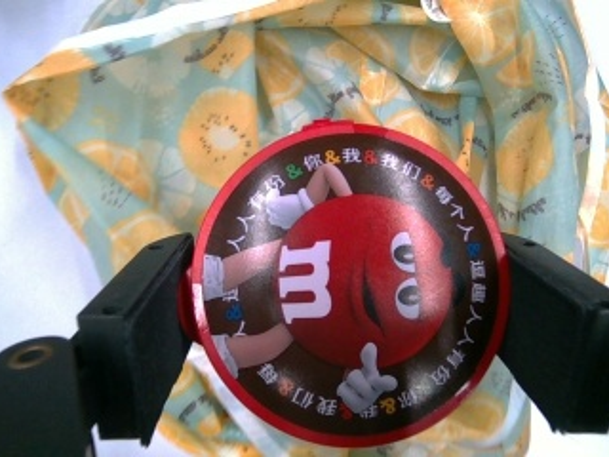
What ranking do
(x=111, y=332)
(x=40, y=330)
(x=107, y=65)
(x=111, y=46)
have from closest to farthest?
(x=111, y=332) < (x=111, y=46) < (x=107, y=65) < (x=40, y=330)

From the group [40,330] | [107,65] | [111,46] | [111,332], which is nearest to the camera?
[111,332]

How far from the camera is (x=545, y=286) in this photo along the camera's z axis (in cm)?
7.4

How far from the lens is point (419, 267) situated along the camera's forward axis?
3.24 inches

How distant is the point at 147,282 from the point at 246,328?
0.068 ft

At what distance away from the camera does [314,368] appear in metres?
0.081

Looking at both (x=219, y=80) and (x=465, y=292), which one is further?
(x=219, y=80)

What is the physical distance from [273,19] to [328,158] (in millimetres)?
152

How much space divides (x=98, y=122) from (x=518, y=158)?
0.203 m

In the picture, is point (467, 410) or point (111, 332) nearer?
point (111, 332)

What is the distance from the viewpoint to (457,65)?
0.225 metres

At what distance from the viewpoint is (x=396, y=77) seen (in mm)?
231

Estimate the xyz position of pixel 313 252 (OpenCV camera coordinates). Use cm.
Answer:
(0.2, 0.5, 8.2)

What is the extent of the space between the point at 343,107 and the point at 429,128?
0.057 metres

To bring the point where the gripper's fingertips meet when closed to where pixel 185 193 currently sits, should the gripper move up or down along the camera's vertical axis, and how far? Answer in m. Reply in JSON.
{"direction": "up", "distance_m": 0.024}

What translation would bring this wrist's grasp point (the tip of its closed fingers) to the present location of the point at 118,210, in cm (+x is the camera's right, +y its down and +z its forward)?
(-7.9, -1.3, 4.6)

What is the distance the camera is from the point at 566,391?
70 mm

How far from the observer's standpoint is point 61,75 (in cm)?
14.9

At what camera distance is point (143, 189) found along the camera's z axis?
19.0cm

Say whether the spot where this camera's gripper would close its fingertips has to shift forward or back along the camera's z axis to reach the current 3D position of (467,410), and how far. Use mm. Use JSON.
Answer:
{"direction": "forward", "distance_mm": 57}

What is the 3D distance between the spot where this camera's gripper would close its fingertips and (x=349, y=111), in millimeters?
122

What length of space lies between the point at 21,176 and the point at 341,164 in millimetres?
196

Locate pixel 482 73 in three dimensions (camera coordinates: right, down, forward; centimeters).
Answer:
(9.4, -8.2, 21.7)

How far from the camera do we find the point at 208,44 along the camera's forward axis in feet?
0.638

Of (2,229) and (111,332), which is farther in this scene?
(2,229)

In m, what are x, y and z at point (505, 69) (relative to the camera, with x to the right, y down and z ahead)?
(0.103, -0.082, 0.212)
